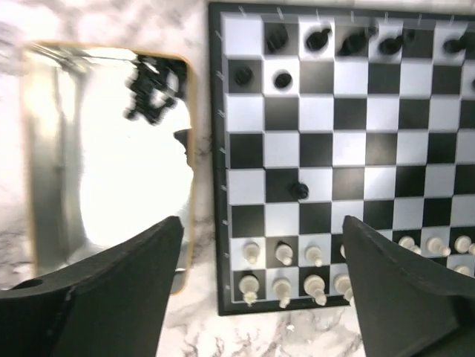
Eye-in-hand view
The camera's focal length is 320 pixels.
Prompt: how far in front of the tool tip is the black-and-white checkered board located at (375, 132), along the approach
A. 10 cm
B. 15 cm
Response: B

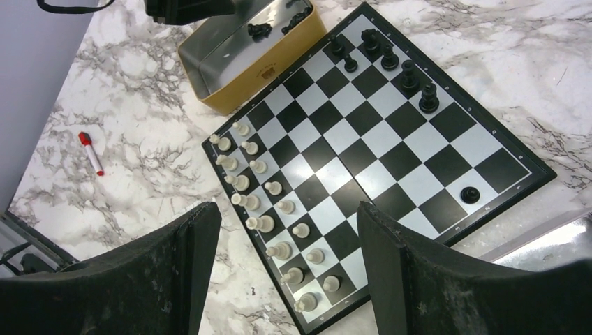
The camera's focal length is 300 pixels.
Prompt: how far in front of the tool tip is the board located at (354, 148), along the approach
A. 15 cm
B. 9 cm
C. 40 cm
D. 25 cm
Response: A

